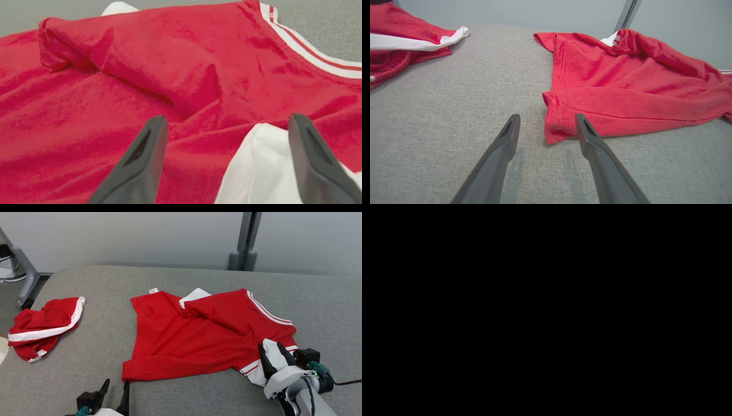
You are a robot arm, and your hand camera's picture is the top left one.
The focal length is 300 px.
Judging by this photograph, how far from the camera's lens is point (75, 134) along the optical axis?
0.21 metres

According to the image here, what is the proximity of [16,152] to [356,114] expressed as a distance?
0.21m

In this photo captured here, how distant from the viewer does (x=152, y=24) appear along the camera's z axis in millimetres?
251

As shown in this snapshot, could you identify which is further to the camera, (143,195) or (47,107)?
(47,107)

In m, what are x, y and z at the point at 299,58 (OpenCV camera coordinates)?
(0.087, -0.032, 0.212)

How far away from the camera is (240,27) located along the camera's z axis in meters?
0.25

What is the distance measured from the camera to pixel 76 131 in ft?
0.70

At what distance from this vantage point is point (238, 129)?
0.16 m

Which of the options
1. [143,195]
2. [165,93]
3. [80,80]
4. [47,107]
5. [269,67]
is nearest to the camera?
[143,195]

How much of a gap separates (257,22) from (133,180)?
0.21 m

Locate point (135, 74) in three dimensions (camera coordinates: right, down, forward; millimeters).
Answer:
(-30, -19, 213)

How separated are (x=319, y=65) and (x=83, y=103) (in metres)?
0.17

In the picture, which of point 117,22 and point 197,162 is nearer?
point 197,162

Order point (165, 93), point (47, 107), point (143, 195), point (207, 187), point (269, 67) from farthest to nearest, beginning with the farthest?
point (47, 107) > point (269, 67) > point (165, 93) > point (207, 187) > point (143, 195)

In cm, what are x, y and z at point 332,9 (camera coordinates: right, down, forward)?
(15.0, -9.2, 27.8)

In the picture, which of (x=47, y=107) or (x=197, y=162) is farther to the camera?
(x=47, y=107)

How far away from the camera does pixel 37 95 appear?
26.1 cm

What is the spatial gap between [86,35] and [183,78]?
0.323ft

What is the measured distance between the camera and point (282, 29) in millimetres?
241

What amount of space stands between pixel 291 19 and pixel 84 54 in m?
0.19

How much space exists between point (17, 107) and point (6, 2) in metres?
0.77

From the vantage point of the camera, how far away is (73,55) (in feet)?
0.85

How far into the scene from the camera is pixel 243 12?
26.6cm
